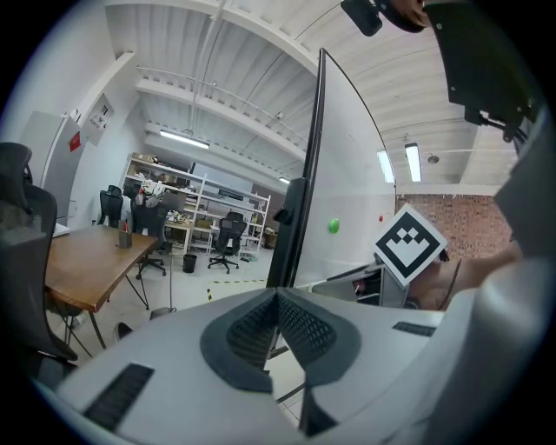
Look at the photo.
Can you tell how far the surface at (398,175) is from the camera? 2.94 meters
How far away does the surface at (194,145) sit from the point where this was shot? 3.50 meters
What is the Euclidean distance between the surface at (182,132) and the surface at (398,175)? 6.53 meters
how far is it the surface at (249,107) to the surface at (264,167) 2.72 meters
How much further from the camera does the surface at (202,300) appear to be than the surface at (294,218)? 1.41 meters
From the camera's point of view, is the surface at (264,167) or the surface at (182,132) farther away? The surface at (264,167)
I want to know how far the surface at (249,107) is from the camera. 2.04 meters
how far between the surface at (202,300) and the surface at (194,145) 4.44 meters
